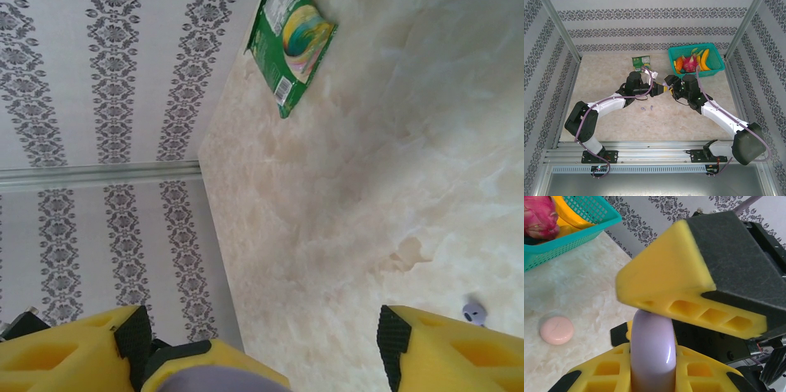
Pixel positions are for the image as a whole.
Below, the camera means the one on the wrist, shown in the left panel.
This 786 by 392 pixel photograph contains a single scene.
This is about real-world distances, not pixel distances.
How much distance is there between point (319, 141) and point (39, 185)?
2.199 feet

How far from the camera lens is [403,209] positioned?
297 mm

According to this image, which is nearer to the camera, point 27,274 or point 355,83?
point 355,83

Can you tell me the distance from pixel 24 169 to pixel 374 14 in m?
0.766

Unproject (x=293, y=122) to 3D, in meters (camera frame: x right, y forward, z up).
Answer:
(0.043, 0.443, 0.100)

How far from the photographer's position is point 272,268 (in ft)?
1.784

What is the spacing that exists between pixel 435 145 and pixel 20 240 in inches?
30.87

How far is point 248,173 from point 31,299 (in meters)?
0.509

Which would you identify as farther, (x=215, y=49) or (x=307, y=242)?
(x=215, y=49)

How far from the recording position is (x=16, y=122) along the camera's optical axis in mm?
590

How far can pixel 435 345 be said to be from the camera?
66mm

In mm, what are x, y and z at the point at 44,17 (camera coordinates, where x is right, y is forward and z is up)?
(-293, 438, 241)

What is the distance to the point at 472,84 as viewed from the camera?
0.763 feet

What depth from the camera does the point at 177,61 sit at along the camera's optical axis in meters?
0.565

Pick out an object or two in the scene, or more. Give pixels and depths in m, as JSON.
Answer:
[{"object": "packet", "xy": [292, 47], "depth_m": 0.381}]

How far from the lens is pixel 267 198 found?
535 mm

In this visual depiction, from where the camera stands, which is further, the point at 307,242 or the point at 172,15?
the point at 172,15

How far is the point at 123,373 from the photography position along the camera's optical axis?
7.8 centimetres
